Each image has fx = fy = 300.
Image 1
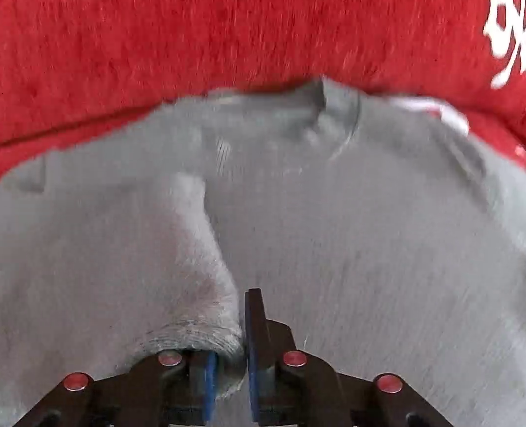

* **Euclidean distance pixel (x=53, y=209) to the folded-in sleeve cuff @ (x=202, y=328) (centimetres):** 15.0
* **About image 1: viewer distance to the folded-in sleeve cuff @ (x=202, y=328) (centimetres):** 9.1
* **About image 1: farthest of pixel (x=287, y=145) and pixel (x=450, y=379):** pixel (x=287, y=145)
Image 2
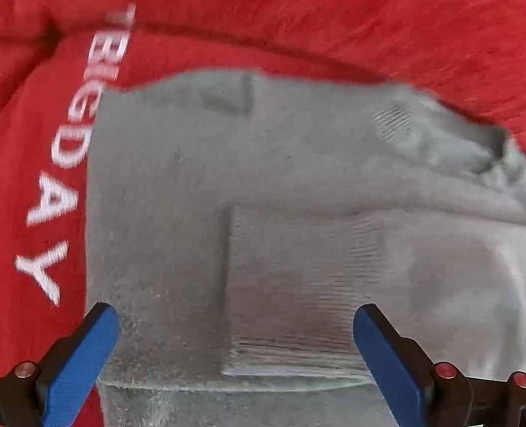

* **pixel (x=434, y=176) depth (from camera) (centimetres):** 17.8
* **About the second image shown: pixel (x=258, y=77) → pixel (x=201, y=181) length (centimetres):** 8.2
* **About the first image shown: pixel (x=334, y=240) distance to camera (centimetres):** 17.3
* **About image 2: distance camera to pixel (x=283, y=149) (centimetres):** 16.5
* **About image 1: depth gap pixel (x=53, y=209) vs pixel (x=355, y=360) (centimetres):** 3.4
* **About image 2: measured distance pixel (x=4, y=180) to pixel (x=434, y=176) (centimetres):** 27.7
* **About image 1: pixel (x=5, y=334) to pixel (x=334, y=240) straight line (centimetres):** 21.2
